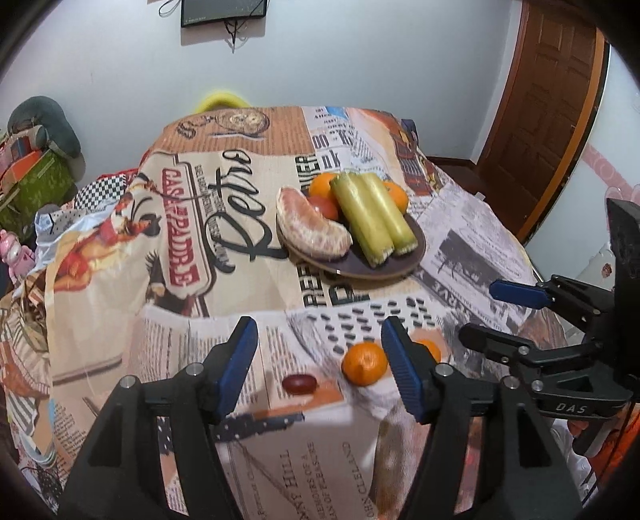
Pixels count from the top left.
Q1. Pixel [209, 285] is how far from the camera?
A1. 242 millimeters

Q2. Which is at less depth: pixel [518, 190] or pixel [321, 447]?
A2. pixel [321, 447]

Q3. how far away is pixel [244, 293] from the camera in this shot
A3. 239 millimeters

